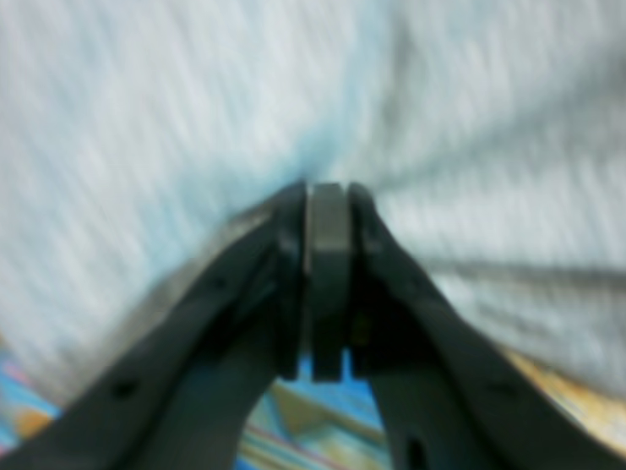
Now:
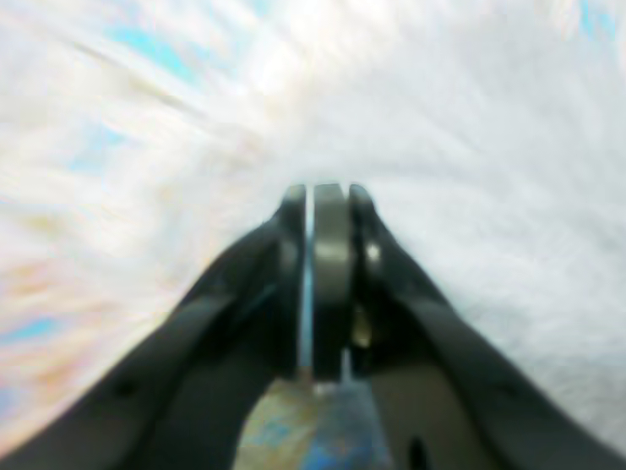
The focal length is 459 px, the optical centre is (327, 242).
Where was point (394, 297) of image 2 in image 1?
on the gripper
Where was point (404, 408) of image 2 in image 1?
on the gripper
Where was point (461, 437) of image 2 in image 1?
on the gripper
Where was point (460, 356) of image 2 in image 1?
on the gripper
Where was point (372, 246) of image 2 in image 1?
on the gripper
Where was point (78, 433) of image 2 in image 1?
on the gripper
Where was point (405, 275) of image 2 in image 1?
on the gripper
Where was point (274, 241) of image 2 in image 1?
on the gripper
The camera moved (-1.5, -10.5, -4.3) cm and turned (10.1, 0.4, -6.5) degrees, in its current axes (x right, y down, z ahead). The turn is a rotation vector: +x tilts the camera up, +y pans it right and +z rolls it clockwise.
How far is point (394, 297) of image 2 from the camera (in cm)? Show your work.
Same point in image 1: it moves with the camera, so can't triangulate
Estimated depth ≈ 8.2 cm
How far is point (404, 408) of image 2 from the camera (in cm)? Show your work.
Same point in image 1: it moves with the camera, so can't triangulate
Estimated depth ≈ 8.4 cm
